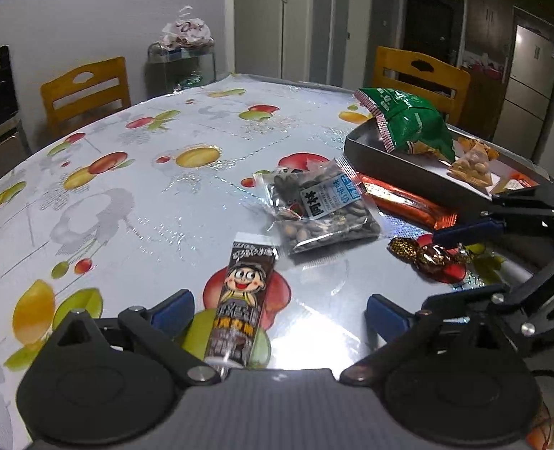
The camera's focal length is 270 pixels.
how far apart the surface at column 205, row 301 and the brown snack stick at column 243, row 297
0.03 m.
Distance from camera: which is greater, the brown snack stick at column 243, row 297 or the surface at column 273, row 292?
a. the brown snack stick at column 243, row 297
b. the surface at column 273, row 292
b. the surface at column 273, row 292
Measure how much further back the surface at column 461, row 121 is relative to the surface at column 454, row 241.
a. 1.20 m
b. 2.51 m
b. 2.51 m
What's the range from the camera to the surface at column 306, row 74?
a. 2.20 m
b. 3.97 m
a. 2.20 m
